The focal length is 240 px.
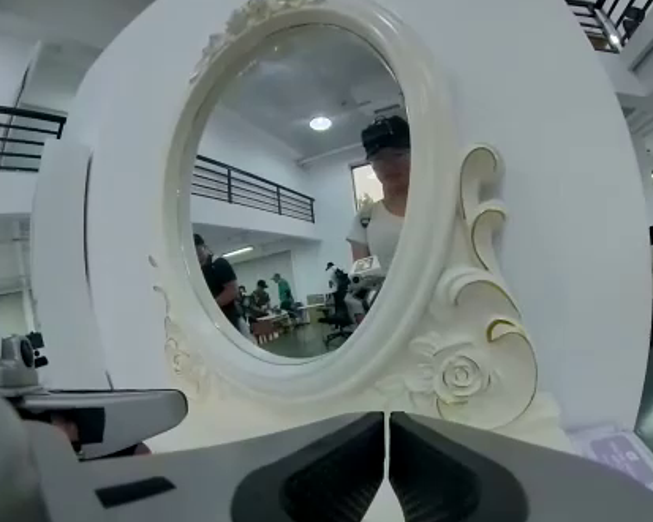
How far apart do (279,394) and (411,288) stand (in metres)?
0.243

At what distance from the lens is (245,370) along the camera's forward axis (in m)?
0.349

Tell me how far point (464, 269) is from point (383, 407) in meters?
0.191

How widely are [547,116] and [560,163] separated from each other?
6.2 centimetres

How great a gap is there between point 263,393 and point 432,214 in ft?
1.096

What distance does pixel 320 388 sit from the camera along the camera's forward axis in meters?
0.280

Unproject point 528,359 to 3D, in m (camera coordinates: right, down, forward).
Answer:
(0.197, 0.095, 0.167)

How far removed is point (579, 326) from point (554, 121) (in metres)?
0.242

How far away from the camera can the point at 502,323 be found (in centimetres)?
18.7

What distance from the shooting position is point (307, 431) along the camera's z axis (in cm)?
8.2

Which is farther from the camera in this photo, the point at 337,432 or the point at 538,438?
the point at 538,438

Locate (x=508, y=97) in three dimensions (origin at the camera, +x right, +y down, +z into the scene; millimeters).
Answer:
(191, -199, 200)

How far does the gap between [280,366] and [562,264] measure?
1.284 ft

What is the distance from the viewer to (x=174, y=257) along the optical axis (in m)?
0.456

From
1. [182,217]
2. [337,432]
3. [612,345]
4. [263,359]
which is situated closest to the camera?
[337,432]

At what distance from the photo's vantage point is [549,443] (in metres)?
0.136

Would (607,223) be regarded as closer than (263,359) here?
Yes

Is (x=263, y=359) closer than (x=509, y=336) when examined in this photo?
No

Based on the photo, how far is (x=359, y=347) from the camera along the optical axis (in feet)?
0.827

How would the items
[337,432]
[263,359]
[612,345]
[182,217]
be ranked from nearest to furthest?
[337,432] → [612,345] → [263,359] → [182,217]

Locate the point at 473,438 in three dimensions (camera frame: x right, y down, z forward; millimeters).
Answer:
(50, 64, 60)

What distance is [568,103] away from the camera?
0.172 meters

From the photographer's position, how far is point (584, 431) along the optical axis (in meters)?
0.129
